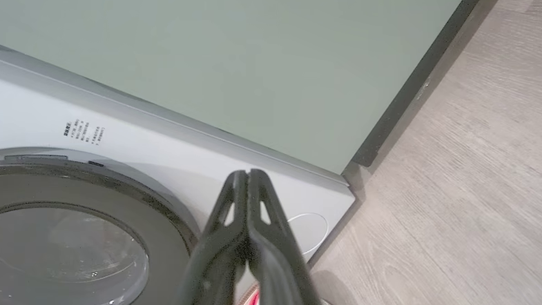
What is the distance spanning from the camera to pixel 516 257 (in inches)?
17.36

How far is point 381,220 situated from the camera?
2.118ft

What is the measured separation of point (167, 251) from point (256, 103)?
28.5 centimetres

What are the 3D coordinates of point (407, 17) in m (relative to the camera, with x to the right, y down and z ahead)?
(0.207, -0.205, 0.526)

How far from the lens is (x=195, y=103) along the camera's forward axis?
49.1cm

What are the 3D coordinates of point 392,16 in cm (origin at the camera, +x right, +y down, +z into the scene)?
(18.1, -20.3, 51.7)

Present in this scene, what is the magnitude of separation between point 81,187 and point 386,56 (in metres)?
0.500

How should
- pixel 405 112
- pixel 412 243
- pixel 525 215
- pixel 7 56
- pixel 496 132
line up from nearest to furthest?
pixel 7 56
pixel 525 215
pixel 496 132
pixel 412 243
pixel 405 112

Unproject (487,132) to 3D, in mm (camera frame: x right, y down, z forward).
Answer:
(329, -31, 531)

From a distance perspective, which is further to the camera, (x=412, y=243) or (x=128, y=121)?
(x=412, y=243)

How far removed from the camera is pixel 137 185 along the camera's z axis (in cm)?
47.9

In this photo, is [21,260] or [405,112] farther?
[405,112]

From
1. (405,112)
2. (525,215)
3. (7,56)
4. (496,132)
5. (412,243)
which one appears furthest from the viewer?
(405,112)

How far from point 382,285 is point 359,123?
284 millimetres

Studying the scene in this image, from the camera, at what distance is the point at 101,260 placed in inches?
24.09

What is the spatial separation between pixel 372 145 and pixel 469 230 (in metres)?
0.216

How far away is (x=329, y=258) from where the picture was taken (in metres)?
0.726

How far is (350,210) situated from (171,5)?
0.520m

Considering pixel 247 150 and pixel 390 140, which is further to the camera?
pixel 390 140

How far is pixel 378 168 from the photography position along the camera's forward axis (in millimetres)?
695

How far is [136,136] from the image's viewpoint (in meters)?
0.473

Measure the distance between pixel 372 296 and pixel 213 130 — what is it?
0.403m

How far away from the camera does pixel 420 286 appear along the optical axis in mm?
538
